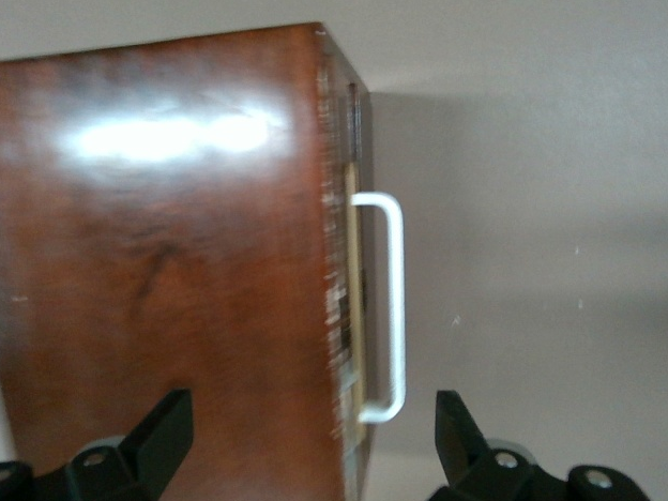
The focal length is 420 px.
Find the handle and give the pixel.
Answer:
(393, 304)

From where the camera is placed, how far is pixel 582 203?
390 mm

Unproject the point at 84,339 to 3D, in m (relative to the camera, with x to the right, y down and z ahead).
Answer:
(-0.167, 0.060, 0.276)

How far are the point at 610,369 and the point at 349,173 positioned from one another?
0.355 metres

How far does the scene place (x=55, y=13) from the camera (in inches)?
18.44

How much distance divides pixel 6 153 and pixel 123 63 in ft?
0.333

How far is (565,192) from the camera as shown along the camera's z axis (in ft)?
1.283

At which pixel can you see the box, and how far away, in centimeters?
[154, 261], 25.3 centimeters

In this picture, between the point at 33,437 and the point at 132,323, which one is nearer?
the point at 132,323

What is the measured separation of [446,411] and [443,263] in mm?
308

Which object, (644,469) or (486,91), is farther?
(644,469)

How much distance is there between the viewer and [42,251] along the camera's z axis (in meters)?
0.269

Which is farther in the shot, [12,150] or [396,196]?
[396,196]

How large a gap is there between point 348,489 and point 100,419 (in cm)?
17.7

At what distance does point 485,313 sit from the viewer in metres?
0.429

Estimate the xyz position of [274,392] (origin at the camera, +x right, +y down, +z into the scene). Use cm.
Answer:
(-3.6, 8.7, 25.2)

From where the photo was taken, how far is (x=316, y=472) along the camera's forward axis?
10.11 inches

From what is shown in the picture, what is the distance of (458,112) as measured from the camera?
0.398 metres

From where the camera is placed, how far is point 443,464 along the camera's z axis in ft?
0.452
